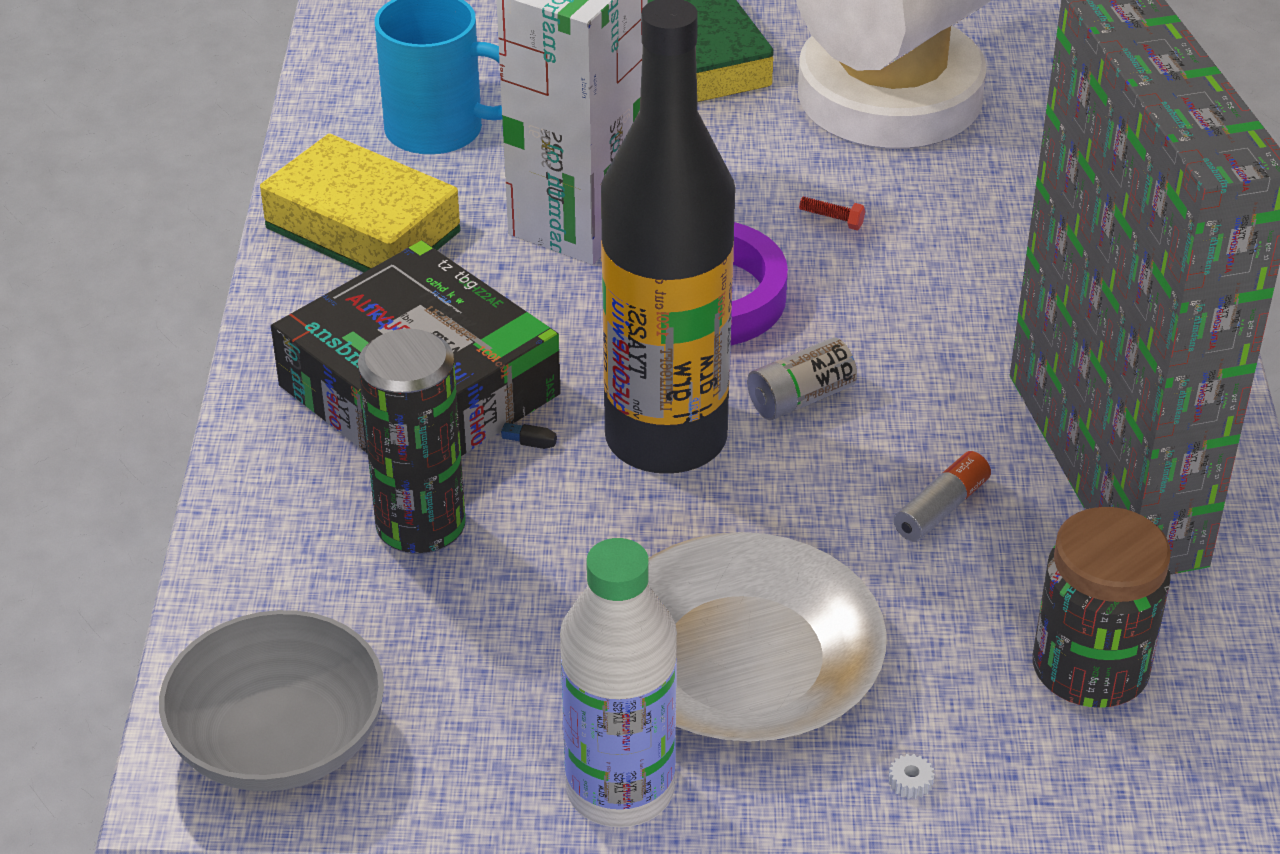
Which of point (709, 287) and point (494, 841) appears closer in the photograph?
point (494, 841)

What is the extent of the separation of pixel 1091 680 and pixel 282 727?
437 millimetres

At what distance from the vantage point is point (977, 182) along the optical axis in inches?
64.67

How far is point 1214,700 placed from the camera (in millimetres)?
1290

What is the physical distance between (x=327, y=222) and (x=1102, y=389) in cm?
53.2

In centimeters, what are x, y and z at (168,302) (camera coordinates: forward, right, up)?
(254.8, -51.1, 13.5)

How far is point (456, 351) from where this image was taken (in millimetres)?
1430

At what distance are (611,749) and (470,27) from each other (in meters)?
0.631

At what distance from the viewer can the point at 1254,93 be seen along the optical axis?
283.9 centimetres

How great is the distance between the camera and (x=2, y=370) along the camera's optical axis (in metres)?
2.465

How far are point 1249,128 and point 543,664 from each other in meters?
0.476

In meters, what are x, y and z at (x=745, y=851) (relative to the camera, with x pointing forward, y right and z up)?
(1.214, 0.054, -0.219)

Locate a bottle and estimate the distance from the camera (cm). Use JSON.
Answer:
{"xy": [667, 264], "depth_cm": 131.6}

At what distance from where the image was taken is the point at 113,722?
2.108 m

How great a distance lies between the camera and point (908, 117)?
1649mm

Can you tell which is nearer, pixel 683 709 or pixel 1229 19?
pixel 683 709

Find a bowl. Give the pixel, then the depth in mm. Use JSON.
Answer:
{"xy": [272, 699], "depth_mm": 1286}

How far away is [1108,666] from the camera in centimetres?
125.6

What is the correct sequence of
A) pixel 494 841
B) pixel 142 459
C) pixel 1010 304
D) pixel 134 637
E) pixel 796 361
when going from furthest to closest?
pixel 142 459 > pixel 134 637 > pixel 1010 304 > pixel 796 361 > pixel 494 841
